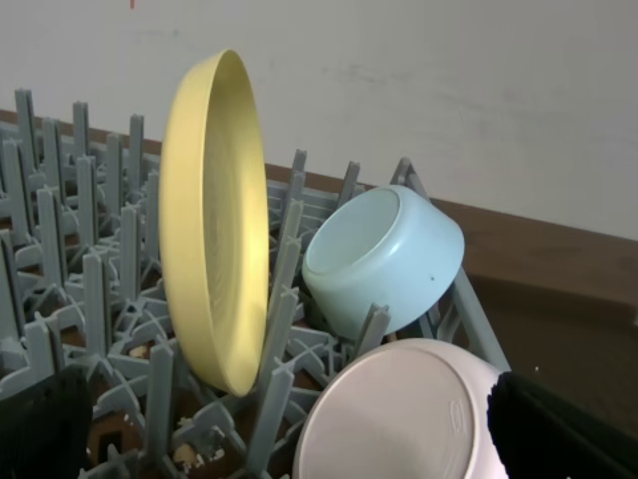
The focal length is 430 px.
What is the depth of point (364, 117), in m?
0.577
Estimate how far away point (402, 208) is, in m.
0.274
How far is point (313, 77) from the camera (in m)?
0.552
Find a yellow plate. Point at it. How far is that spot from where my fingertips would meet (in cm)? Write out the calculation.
Where the fingertips would meet: at (287, 393), depth ~ 9.5 cm
Yellow plate: at (201, 298), depth ~ 16.2 cm
Forward = object depth - fingertip depth = 16.2 - 9.5 = 6.7 cm
Right of the fingertips ~ -3.3 cm
Down from the fingertips ~ -1.2 cm
Distance = sqrt(forward**2 + right**2 + down**2) = sqrt(6.7**2 + (-3.3)**2 + (-1.2)**2) = 7.6 cm
